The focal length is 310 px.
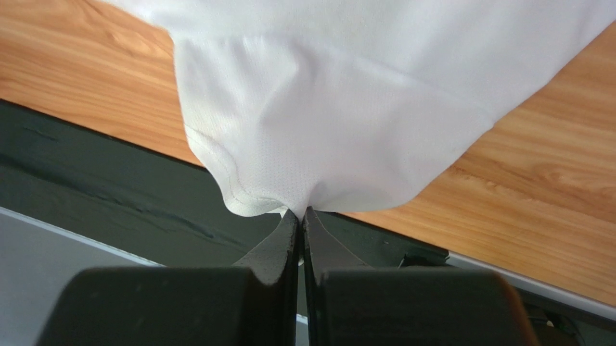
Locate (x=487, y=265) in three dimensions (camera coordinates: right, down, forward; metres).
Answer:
(0.129, 0.066, 0.216)

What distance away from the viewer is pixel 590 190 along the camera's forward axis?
175mm

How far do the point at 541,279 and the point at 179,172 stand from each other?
0.882 feet

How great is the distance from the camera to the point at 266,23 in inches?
6.58

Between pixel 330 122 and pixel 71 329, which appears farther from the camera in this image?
pixel 330 122

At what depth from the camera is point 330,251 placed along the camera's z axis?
89 millimetres

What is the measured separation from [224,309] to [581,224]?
0.236 meters

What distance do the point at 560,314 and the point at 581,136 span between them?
0.125 meters

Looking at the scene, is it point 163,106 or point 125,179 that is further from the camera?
point 125,179

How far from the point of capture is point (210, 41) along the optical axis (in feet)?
0.580

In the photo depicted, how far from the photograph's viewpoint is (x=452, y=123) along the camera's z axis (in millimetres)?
171

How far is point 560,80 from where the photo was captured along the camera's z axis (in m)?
0.153

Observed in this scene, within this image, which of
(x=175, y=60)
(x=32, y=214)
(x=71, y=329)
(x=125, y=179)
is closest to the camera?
(x=71, y=329)

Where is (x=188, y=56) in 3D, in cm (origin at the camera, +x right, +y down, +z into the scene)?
(-6.8, -6.8, 18.2)

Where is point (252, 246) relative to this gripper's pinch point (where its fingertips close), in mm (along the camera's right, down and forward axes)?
(-41, 43, 103)

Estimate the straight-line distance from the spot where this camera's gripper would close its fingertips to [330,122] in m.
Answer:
0.054

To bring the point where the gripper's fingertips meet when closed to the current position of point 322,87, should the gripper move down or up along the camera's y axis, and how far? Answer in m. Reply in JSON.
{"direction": "up", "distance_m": 0.064}

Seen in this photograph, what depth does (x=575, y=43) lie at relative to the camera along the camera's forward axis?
0.469ft

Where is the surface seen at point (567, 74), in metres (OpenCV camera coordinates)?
(0.130, -0.048, 0.151)

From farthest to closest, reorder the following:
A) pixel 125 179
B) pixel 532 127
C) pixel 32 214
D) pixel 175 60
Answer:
pixel 32 214 > pixel 125 179 > pixel 175 60 > pixel 532 127

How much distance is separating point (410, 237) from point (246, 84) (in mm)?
152

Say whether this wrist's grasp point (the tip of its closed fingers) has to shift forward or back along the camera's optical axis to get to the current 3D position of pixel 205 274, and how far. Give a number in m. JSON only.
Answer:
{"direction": "back", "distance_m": 0.116}

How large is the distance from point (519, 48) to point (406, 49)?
0.052 metres

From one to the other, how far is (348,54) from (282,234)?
4.30 inches

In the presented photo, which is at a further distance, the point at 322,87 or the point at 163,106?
the point at 163,106

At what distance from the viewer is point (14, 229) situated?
0.313 m

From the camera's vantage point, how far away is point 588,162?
16.8 centimetres
